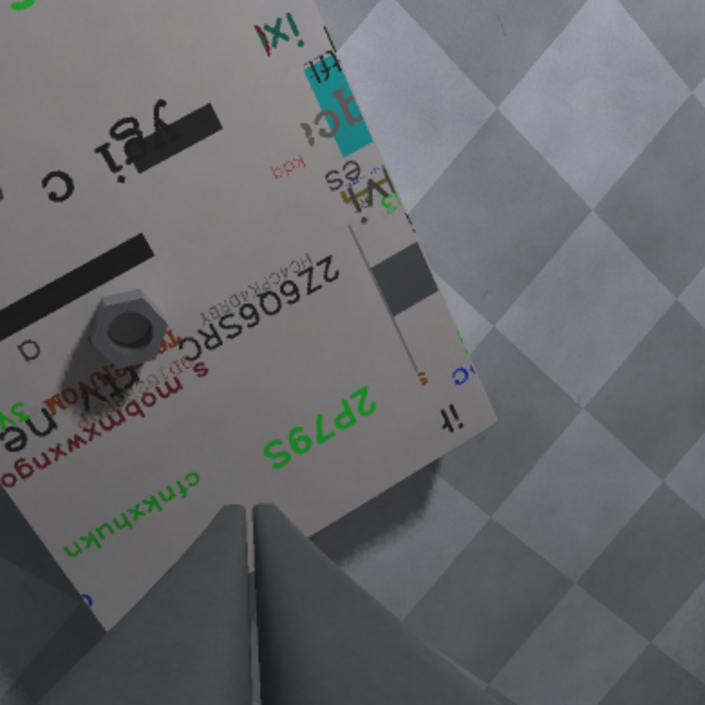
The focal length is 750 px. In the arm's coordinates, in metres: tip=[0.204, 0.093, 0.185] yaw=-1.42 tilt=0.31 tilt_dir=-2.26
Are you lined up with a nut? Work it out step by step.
Nut: pixel (132, 349)
Where the gripper would land: (164, 328)
Error right in the image ≈ -0.010 m
Error up in the image ≈ -0.004 m
Image right, in the arm's axes = (cos(yaw), sin(yaw)) = (cos(-1.42), sin(-1.42)) = (0.150, -0.989)
Image up, in the arm's axes = (-sin(yaw), cos(yaw)) = (0.989, 0.150)
Move = error right * image right + error up * image up = -0.010 * (0.150, -0.989) + (-0.004) * (0.989, 0.150) = (-0.005, 0.009) m
Target = tip + move = (0.204, 0.093) + (-0.005, 0.009) = (0.199, 0.102) m
Length of the move = sqrt((-0.005)^2 + 0.009^2) = 0.010 m
Lined up (within 0.02 m)? 0.010 < 0.02, so yes
